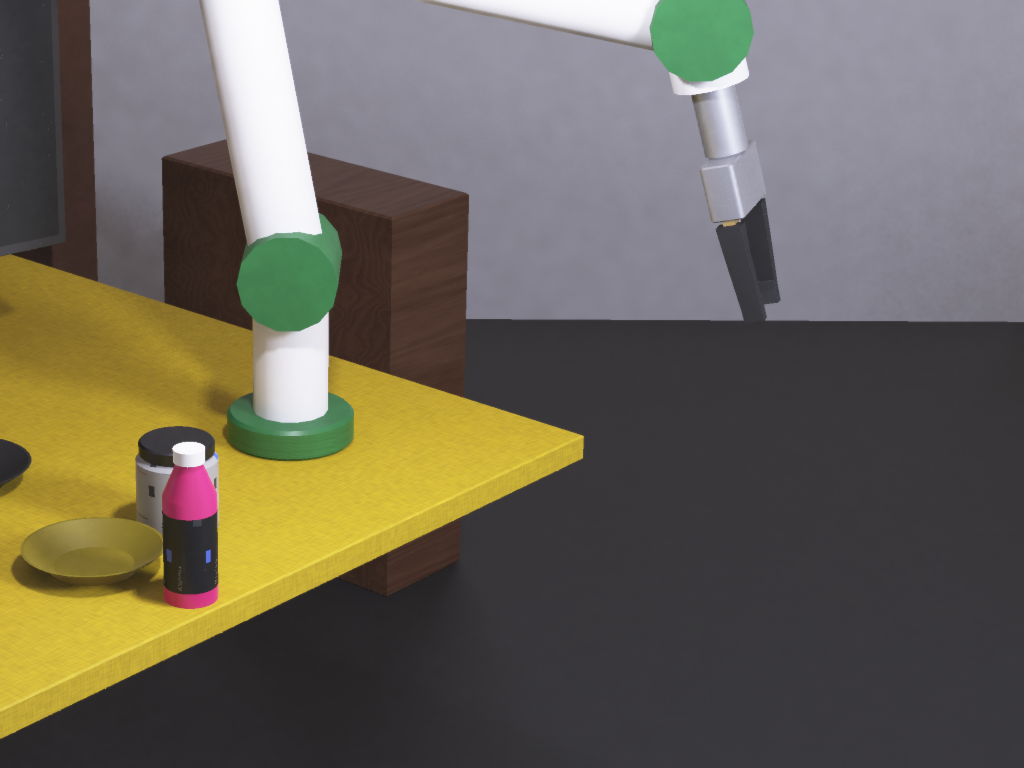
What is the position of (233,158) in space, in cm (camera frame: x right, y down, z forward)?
(-29.4, -23.8, 262.7)

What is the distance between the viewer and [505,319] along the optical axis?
5.505 metres

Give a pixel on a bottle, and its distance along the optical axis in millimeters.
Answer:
[190, 531], 2331 millimeters

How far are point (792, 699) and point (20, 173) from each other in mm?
1620

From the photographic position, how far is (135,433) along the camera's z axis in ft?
9.065

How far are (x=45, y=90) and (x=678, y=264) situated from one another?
280.6cm

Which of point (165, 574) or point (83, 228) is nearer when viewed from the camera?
point (165, 574)

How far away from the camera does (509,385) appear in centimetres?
512.6

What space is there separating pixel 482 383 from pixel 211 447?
2.661 meters

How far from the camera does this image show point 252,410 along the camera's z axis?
2.744 metres

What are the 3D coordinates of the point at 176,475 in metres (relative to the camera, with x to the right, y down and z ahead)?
(-0.313, 0.085, 2.326)

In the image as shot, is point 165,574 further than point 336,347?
No

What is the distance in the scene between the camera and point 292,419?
2.713m

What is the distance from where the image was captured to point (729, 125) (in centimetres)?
264.1

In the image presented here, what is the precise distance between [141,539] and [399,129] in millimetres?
2953

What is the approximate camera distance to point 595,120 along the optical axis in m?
5.359

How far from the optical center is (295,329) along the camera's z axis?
265.8 centimetres

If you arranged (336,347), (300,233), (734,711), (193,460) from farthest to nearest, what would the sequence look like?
(336,347)
(734,711)
(300,233)
(193,460)
